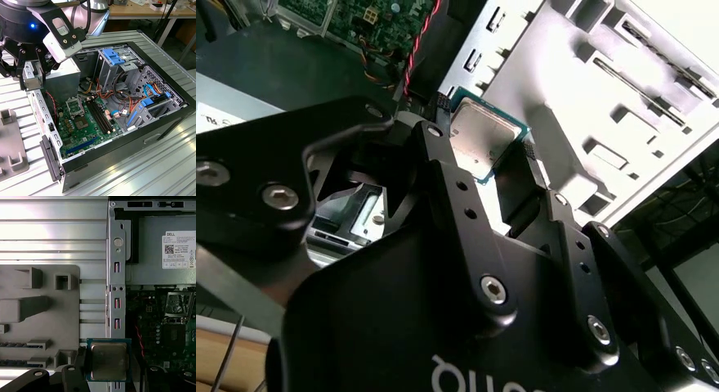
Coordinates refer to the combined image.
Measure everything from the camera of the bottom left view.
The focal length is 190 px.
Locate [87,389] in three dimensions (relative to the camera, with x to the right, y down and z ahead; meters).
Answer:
(-0.005, 0.045, 0.087)

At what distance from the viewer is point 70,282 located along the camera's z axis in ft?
1.08

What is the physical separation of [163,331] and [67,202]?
31.4 centimetres

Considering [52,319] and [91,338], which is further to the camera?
[52,319]

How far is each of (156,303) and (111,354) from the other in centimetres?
22.2

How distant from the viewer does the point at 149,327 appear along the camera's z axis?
0.35 m

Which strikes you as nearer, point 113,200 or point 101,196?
point 113,200

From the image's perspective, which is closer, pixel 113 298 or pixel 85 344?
pixel 113 298

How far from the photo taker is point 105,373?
15.5 cm

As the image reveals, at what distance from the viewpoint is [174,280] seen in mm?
211

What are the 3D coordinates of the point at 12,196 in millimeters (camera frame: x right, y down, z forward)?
(-171, -195, 372)

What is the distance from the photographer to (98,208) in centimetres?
36.5

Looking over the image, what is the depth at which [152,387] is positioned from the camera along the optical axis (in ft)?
0.29

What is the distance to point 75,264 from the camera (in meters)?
0.37

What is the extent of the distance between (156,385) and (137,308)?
268 millimetres

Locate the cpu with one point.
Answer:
(108, 359)

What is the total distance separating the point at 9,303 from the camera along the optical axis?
230mm

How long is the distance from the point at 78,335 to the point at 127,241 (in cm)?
23.2
